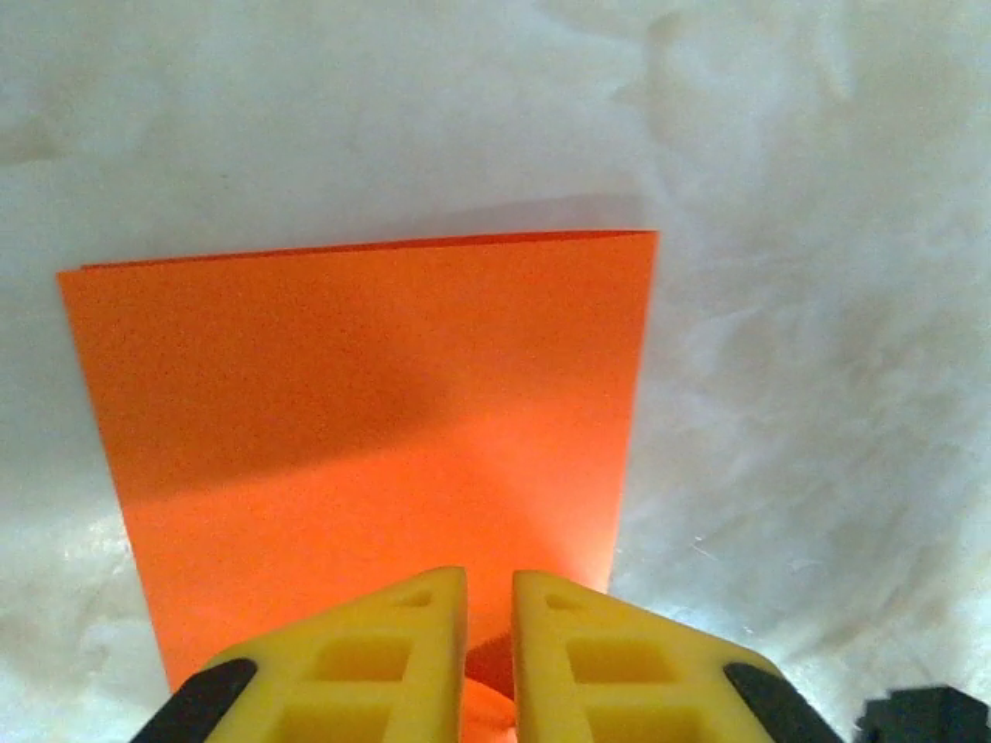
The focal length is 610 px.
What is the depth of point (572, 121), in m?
0.108
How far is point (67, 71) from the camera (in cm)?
7.6
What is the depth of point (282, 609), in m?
0.118
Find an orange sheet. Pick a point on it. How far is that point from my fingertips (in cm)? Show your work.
Where the fingertips would meet: pixel (490, 599), depth ≈ 9.4 cm
Orange sheet: pixel (335, 421), depth ≈ 10.8 cm
Ahead = object depth − fingertip depth = 10.8 − 9.4 = 1.4 cm
Right of the fingertips ≈ -2.7 cm
Down from the fingertips ≈ -2.6 cm
Straight-line distance = √(ahead² + right² + down²) = √(1.4² + (-2.7)² + (-2.6)²) = 4.0 cm
